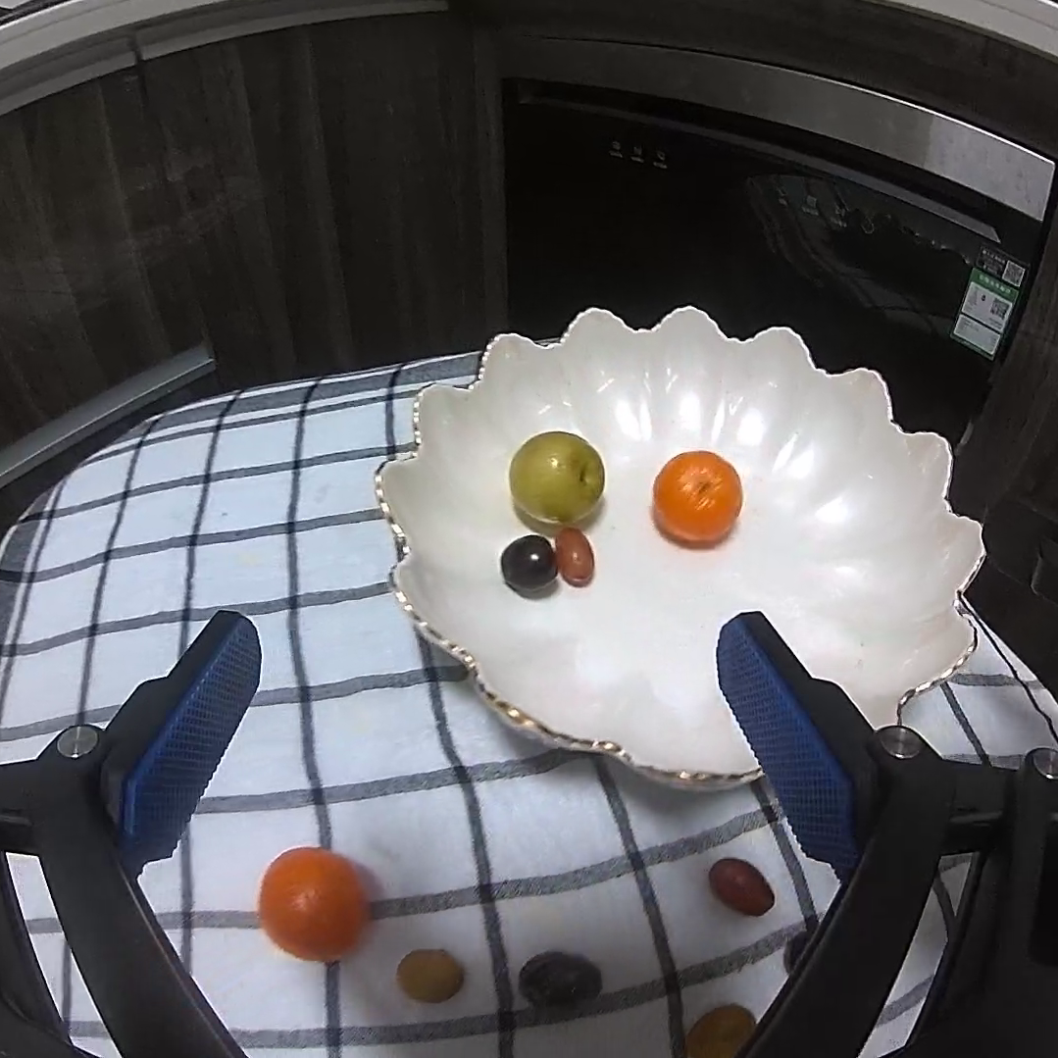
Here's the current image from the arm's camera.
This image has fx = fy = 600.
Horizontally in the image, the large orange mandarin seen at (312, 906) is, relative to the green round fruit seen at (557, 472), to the left.
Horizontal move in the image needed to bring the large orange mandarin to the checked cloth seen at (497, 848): right.
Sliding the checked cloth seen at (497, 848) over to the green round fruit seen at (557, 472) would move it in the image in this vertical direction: up.
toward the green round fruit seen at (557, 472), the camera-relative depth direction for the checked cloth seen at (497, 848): farther
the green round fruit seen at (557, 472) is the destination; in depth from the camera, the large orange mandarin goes farther
